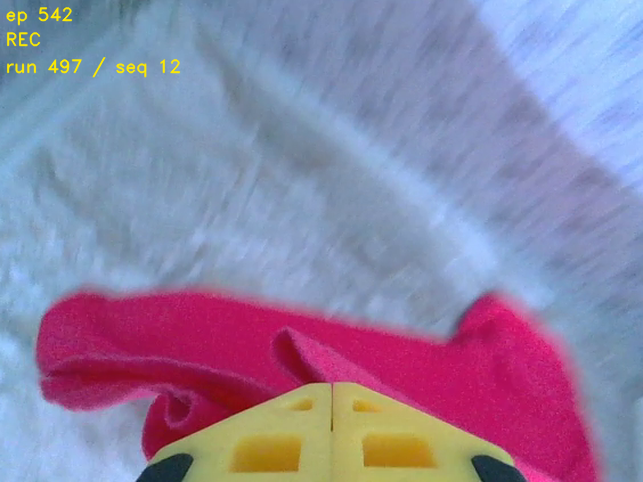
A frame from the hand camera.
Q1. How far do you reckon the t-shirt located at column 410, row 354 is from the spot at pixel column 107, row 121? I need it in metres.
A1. approximately 0.400 meters

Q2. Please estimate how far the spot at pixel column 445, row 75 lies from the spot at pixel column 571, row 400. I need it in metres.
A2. approximately 0.448 meters

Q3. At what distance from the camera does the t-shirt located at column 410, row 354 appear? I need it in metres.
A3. approximately 0.501 meters

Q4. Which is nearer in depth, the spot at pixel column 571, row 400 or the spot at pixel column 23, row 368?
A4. the spot at pixel column 23, row 368

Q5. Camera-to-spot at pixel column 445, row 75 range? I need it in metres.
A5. approximately 0.465 meters

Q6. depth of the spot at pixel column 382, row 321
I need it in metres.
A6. approximately 0.507 meters

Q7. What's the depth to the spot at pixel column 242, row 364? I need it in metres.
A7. approximately 0.400 meters

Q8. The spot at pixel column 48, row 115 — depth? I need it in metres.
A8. approximately 0.415 meters

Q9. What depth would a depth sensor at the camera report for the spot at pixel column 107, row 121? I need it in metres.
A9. approximately 0.436 meters

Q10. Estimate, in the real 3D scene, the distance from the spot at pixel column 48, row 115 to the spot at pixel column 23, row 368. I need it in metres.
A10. approximately 0.228 meters

